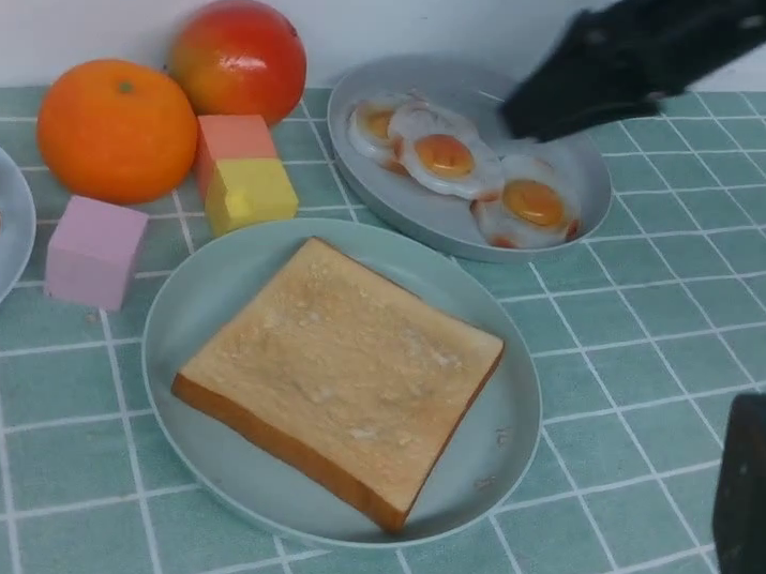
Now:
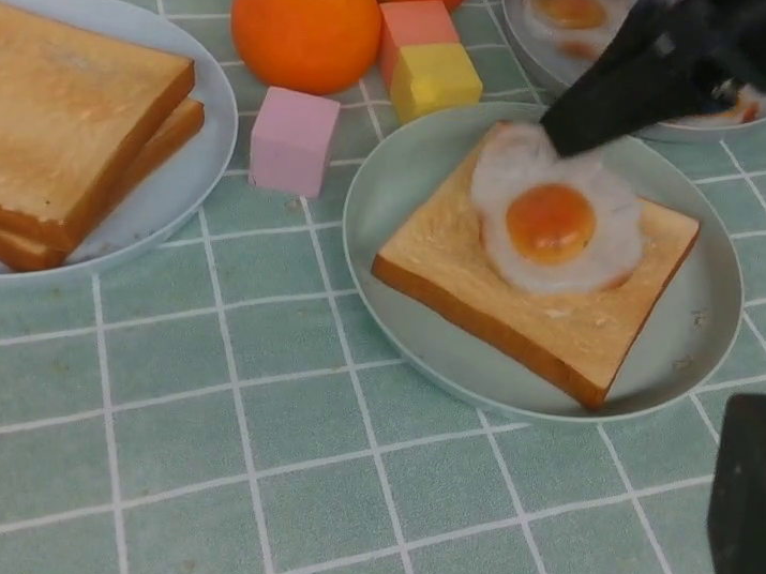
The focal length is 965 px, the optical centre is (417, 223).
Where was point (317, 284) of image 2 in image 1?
[111, 404]
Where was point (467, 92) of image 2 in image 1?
[283, 207]
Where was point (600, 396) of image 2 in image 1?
[400, 520]
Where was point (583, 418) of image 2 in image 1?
[382, 543]
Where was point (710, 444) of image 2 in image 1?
[506, 566]
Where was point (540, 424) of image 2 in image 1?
[338, 551]
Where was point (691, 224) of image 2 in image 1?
[496, 343]
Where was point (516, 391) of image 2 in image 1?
[316, 516]
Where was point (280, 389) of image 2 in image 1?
[62, 518]
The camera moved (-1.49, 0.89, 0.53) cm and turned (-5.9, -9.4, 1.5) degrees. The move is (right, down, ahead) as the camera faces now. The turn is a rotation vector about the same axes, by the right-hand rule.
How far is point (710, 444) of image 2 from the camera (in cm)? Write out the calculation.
In image 1: (506, 566)
Lens distortion: small
With the camera's turn undone = (506, 566) rotated by (5.9, 9.4, -1.5) degrees = (672, 461)
Shift in x = 672 − 710 = -38 px
Pixels from centre = 672 − 417 = 255 px
Depth = (focal length × move right − pixels from centre × move ahead) / shift = (965 × (-1.49) − 255 × 0.53) / (-38) = (-1437.85 − 135.15) / (-38) = -1573 / (-38) = 41.4 cm
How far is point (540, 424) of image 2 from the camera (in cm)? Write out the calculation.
In image 1: (338, 551)
Lens distortion: small
With the camera's turn undone = (338, 551) rotated by (5.9, 9.4, -1.5) degrees = (504, 443)
Shift in x = 504 − 540 = -36 px
Pixels from centre = 504 − 417 = 87 px
Depth = (focal length × move right − pixels from centre × move ahead) / shift = (965 × (-1.49) − 87 × 0.53) / (-36) = (-1437.85 − 46.11) / (-36) = -1483.96 / (-36) = 41.2 cm
